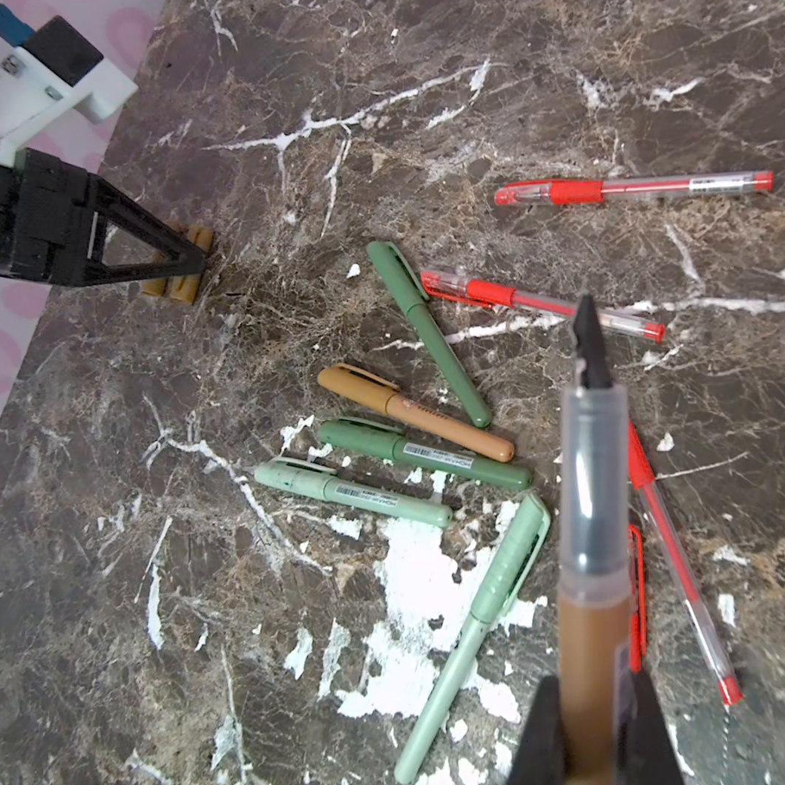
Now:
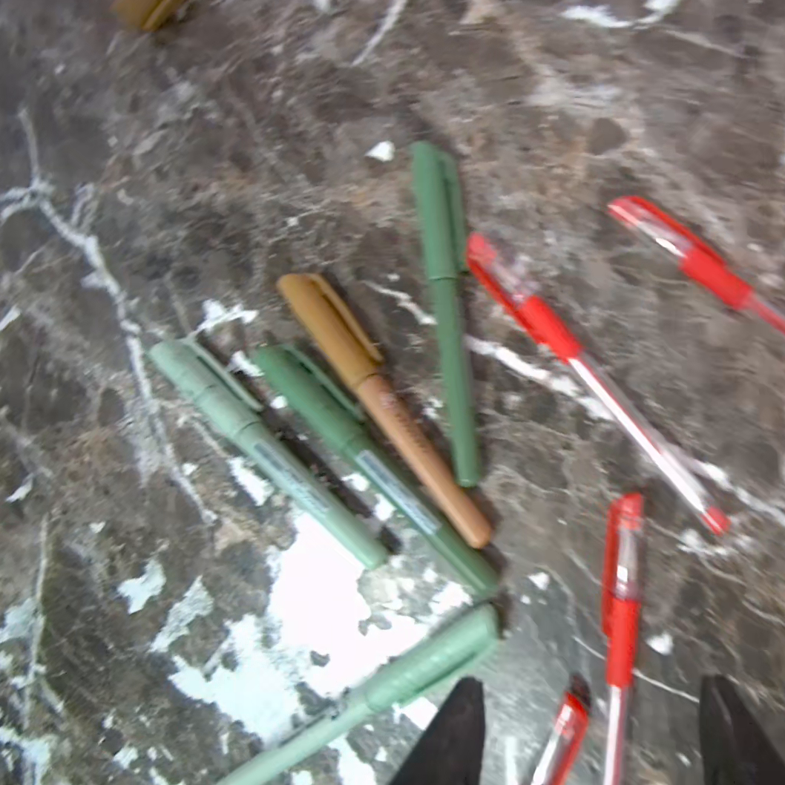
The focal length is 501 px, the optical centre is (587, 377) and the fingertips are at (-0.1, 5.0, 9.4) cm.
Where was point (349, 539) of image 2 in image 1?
[420, 511]
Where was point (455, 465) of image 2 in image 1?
[471, 418]
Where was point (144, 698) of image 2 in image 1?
[326, 741]
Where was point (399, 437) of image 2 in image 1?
[427, 422]
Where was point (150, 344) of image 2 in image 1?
[255, 481]
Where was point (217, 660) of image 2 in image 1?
[366, 675]
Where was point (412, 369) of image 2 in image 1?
[420, 381]
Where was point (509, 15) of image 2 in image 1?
[396, 151]
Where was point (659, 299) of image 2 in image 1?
[553, 231]
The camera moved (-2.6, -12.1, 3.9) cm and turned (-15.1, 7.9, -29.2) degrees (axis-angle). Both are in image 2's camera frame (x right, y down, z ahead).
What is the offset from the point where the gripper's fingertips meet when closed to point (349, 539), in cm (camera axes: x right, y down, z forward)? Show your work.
In image 1: (420, 511)
Lens distortion: small
Without the rotation = (420, 511) rotated by (15.1, -7.9, 29.2) degrees = (330, 265)
Disparity in y = 265 − 539 = -274 px
Pixels from centre = 265 − 377 = -112 px
Depth = (focal length × move down − pixels from centre × move ahead) ÷ disparity = (501 × (-12.1) − (-112) × 3.9) ÷ (-274) = (-6062.1 − (-436.8)) ÷ (-274) = -5625.3 ÷ (-274) = 20.5 cm
Right of the camera ≈ -9.8 cm
Down from the camera ≈ 6.2 cm
From the fingertips = (right, down, depth) − fingertips = (-9.8, 6.2, 20.5) − (-0.1, 5.0, 9.4) = (-9.7, 1.2, 11.1) cm
If I closed now, would that point be between the fingertips? no
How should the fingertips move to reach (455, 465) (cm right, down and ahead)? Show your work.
In image 1: (471, 418)
Lens distortion: small
Without the rotation = (471, 418) rotated by (15.1, -7.9, 29.2) degrees = (422, 204)
Disparity in y = 204 − 465 = -261 px
Pixels from centre = 204 − 377 = -173 px
Depth = (focal length × move down − pixels from centre × move ahead) ÷ disparity = (501 × (-12.1) − (-173) × 3.9) ÷ (-261) = (-6062.1 − (-674.7)) ÷ (-261) = -5387.4 ÷ (-261) = 20.6 cm
Right of the camera ≈ -5.5 cm
Down from the camera ≈ 3.4 cm
From the fingertips = (right, down, depth) − fingertips = (-5.5, 3.4, 20.6) − (-0.1, 5.0, 9.4) = (-5.4, -1.6, 11.2) cm
If I closed now, would that point be between the fingertips? no
